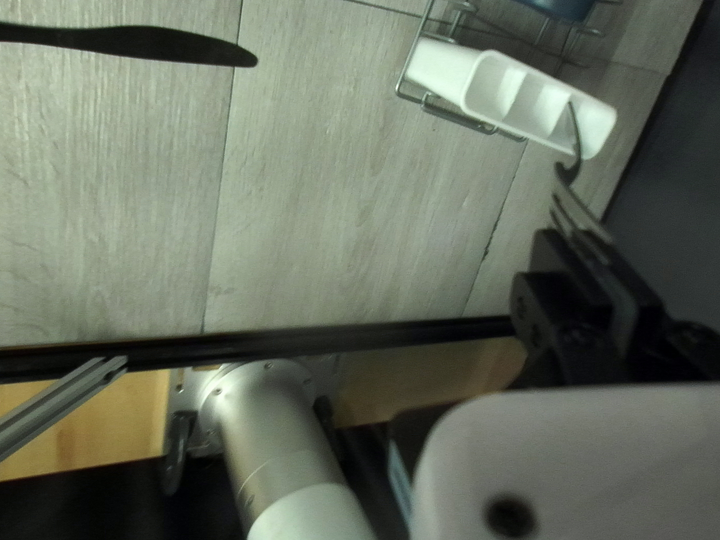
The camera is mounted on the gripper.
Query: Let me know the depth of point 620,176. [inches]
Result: It's roughly 25.2 in from the lens.
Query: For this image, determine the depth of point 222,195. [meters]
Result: Somewhere near 0.445 m.
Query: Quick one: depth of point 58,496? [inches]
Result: That's 22.0 in.
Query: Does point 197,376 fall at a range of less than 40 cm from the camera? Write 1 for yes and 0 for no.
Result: 0
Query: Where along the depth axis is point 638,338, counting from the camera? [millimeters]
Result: Point 638,338 sits about 122 mm away.
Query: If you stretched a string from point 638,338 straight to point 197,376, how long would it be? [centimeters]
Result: Somewhere around 47.1 cm.
